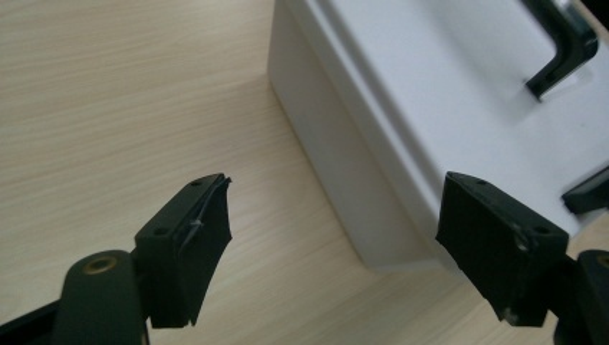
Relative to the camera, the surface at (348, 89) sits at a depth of 17.8 cm.
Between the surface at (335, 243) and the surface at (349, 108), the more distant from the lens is the surface at (335, 243).
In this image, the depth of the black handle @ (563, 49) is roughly 16.6 cm.
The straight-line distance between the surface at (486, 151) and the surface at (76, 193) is 27.5 cm.
